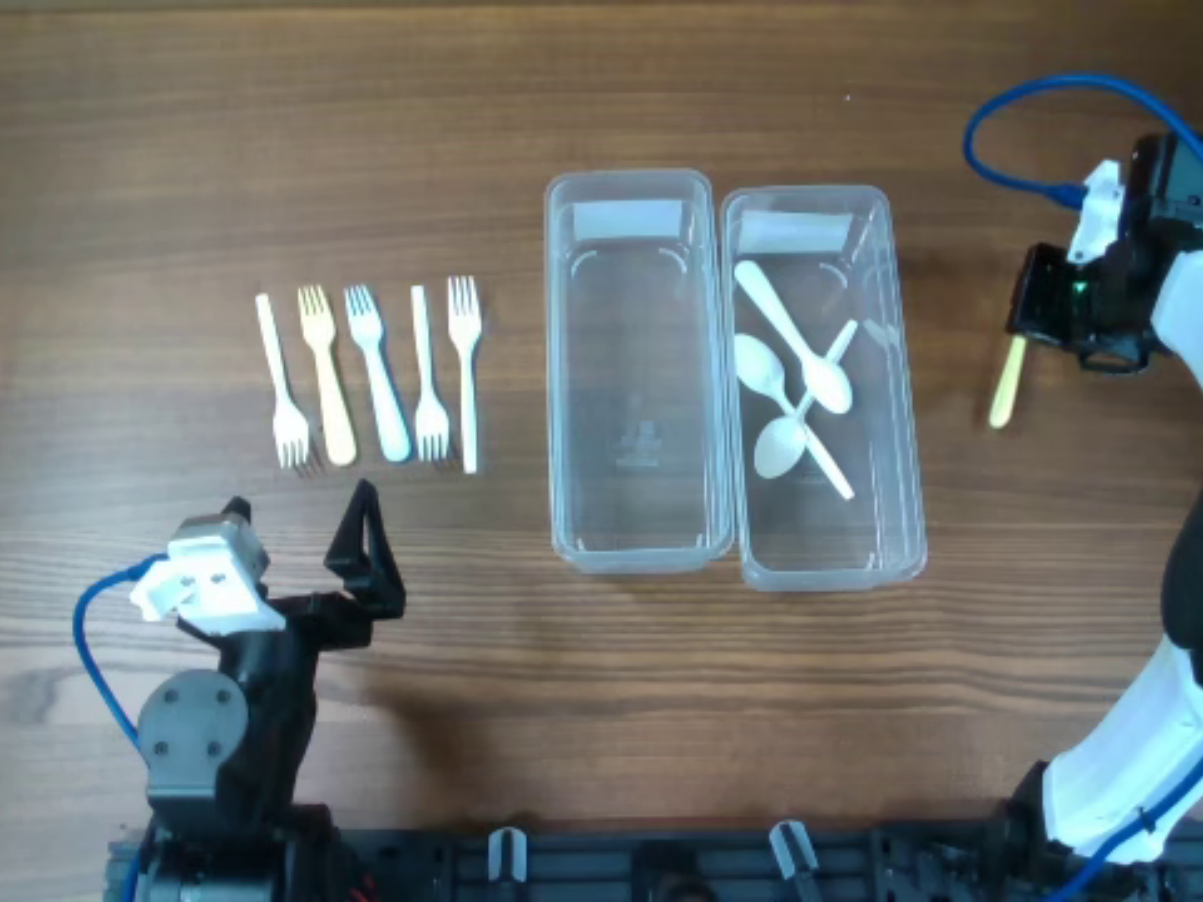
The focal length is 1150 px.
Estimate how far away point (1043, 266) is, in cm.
84.8
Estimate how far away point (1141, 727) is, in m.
0.598
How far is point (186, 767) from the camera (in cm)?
57.1
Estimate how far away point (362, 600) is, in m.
0.706
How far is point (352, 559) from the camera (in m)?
0.676
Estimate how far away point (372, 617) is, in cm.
72.6
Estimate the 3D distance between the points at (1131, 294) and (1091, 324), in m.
0.108
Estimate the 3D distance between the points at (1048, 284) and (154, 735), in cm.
67.1
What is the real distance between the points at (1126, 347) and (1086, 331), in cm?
5.2
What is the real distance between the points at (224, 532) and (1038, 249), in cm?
61.2
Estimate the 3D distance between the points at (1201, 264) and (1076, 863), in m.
0.354
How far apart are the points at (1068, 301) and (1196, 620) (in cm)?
36.7
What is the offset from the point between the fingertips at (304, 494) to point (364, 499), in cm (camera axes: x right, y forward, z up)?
4.7, -3.0, -0.2
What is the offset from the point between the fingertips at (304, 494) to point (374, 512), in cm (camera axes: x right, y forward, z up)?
5.1, -2.1, -1.0
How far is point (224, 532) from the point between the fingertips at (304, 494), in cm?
5.6
